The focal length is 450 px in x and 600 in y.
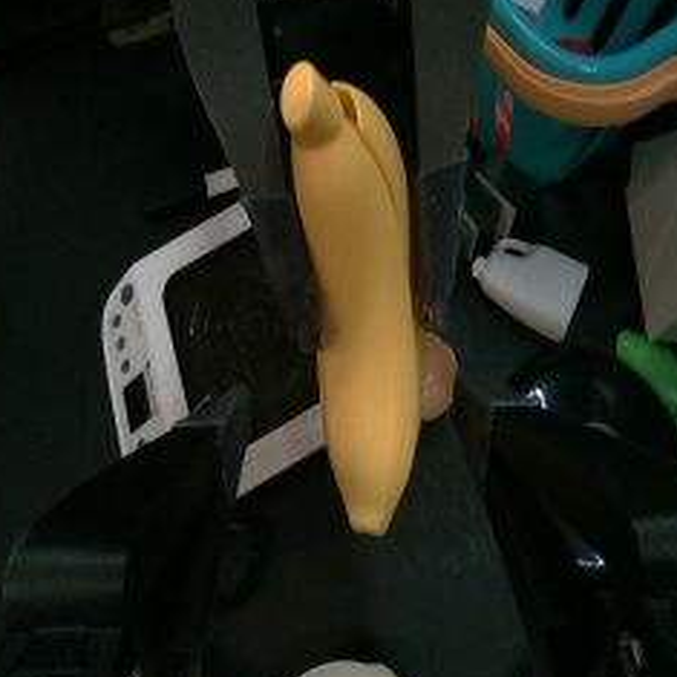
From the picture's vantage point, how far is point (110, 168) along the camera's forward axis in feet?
1.435

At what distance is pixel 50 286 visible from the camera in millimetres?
401

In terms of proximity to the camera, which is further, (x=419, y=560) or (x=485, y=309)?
(x=485, y=309)

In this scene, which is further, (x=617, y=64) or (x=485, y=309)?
(x=485, y=309)

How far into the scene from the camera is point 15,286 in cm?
40.7

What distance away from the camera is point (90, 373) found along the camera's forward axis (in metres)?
0.365

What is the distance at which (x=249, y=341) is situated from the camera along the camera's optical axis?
321 mm

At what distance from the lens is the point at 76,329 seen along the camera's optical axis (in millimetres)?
381

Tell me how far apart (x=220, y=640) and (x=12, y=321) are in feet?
0.943

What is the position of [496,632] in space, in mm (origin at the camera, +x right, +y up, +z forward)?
(96, -133, 271)

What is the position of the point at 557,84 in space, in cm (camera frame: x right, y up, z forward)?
(11.1, 9.7, 23.2)

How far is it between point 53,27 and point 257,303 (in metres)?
0.368

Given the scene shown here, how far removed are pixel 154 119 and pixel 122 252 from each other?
0.384 ft

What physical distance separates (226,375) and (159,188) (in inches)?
7.27

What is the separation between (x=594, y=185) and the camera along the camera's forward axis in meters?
0.360

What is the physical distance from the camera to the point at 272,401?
30.4cm

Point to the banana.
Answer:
(361, 298)

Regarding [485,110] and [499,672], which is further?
[485,110]
